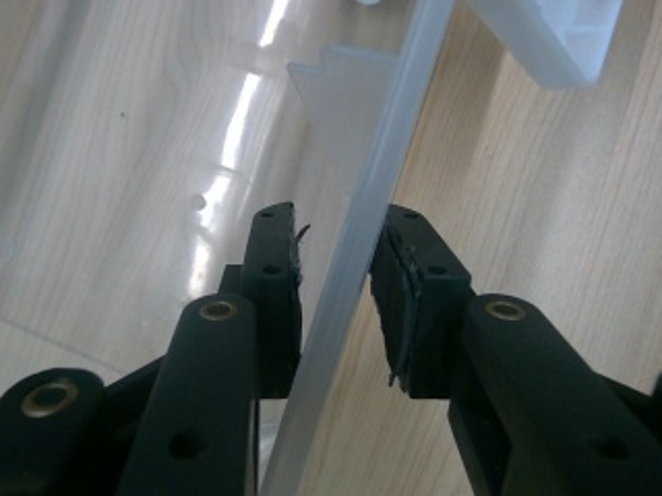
Operator: From where this photo was taken, how far away is the point near (569, 42) in cm?
Robot: It's roughly 10.8 centimeters from the lens.
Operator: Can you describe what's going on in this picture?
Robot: Two black gripper fingers sit on either side of the pale edge of a clear plastic item. Light reflects off the plastic on the left, and a surface with a light wood-grain pattern lies underneath. Part of a whitish plastic piece shows at the top right.
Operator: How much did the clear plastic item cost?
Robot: The photo can't tell me that.
Operator: From where this photo was taken, how far away is the point at (282, 327) in cm?
Robot: Somewhere near 8.3 centimeters.
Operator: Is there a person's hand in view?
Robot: No, there's no hand visible.
